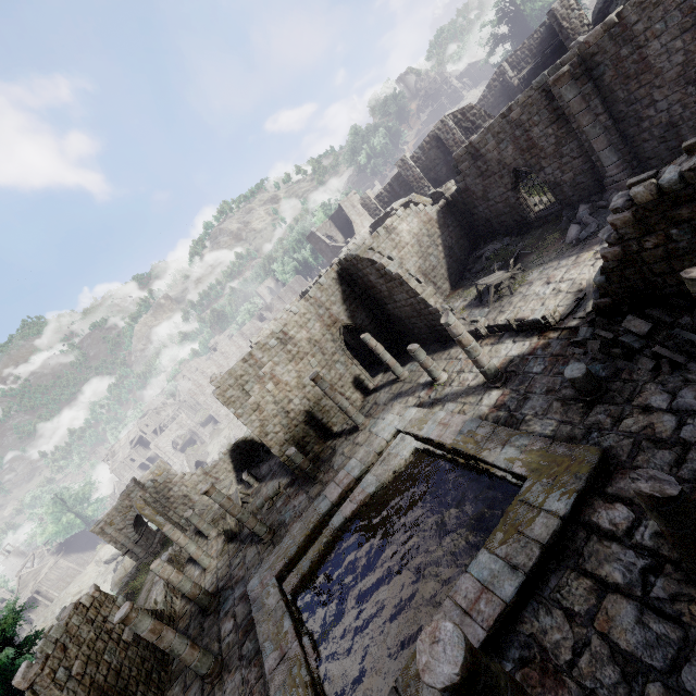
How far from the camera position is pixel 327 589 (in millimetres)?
11734

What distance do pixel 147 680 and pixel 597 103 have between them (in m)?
29.3

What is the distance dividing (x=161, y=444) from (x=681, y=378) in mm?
68958

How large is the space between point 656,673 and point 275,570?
11.8 metres

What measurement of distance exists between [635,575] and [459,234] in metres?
22.4

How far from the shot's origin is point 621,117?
1490cm

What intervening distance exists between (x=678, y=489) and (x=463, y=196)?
22219mm

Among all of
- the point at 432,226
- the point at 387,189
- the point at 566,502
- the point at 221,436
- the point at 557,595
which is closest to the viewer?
the point at 557,595

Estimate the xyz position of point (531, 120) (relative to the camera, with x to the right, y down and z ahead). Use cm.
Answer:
(907, -1127, 1722)

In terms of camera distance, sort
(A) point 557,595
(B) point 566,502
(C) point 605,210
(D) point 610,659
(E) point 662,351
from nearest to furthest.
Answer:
(D) point 610,659
(A) point 557,595
(B) point 566,502
(E) point 662,351
(C) point 605,210

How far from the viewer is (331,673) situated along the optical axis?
30.5 ft

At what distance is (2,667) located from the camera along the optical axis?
2288 centimetres

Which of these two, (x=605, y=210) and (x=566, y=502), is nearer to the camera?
(x=566, y=502)

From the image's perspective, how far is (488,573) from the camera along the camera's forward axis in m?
7.60

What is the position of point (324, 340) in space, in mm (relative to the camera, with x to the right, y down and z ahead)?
(-1397, -422, 20797)

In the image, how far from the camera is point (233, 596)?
48.9 feet

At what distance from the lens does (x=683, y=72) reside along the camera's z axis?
41.9 ft

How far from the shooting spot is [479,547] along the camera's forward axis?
8.93 metres

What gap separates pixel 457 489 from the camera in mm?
10883

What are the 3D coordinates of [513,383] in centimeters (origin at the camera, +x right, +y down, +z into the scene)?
(586, 125, 1230)

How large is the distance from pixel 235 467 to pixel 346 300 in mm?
16516

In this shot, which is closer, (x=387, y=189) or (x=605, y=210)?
(x=605, y=210)

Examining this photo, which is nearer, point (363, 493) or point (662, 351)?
point (662, 351)
